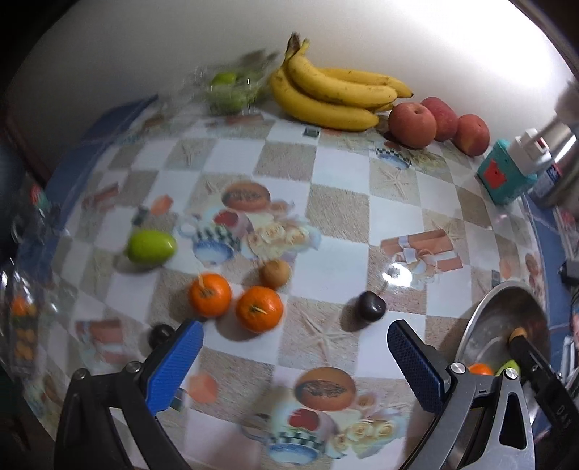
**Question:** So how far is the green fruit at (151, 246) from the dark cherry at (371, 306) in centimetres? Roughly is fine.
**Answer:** 20

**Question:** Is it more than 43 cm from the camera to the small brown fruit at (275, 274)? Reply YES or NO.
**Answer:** NO

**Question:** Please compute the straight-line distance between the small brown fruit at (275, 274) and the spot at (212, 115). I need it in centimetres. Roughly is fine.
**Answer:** 29

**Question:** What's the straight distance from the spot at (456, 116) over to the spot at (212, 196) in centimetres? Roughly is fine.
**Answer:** 41

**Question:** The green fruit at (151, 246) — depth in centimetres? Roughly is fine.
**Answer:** 17

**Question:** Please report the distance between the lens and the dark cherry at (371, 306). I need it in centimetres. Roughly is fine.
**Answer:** 17

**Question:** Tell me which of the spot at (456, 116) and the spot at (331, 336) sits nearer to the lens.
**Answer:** spot at (331, 336)

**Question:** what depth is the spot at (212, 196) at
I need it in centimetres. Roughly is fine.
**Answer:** 23

